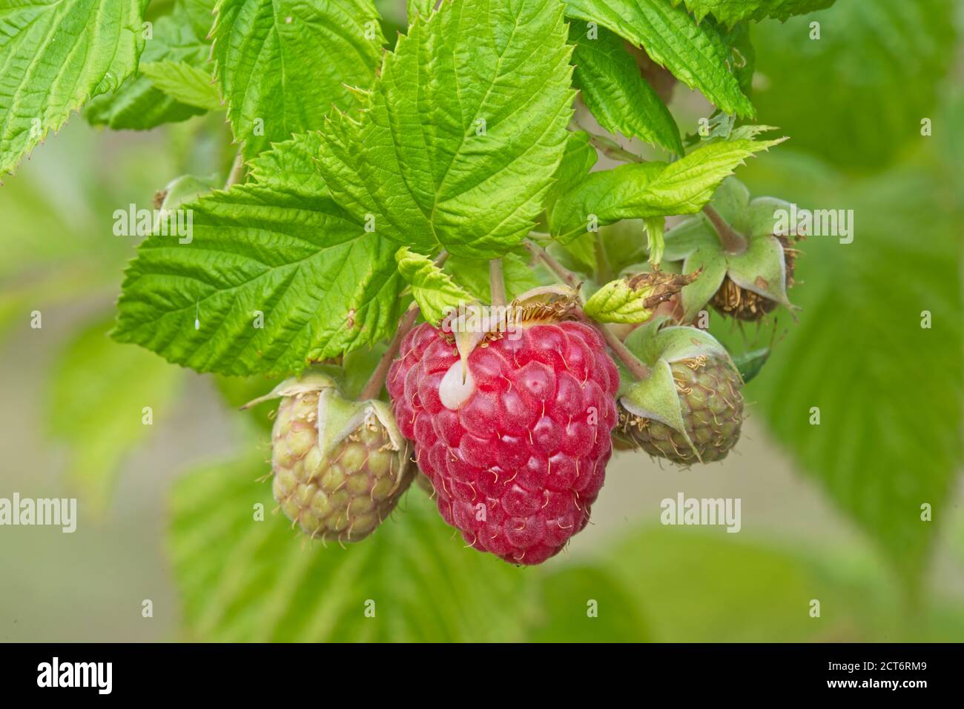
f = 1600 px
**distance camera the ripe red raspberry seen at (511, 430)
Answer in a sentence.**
It's 138 millimeters away.

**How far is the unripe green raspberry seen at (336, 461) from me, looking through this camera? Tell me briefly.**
Looks like 142 millimeters.

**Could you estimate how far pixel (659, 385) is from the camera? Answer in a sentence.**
It's roughly 141 millimeters from the lens.

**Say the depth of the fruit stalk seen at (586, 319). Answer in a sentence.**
The camera is 143 millimeters from the fruit stalk seen at (586, 319).

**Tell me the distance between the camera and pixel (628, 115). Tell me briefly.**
143 millimeters.

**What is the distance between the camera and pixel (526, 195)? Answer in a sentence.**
It's 137 millimeters away.

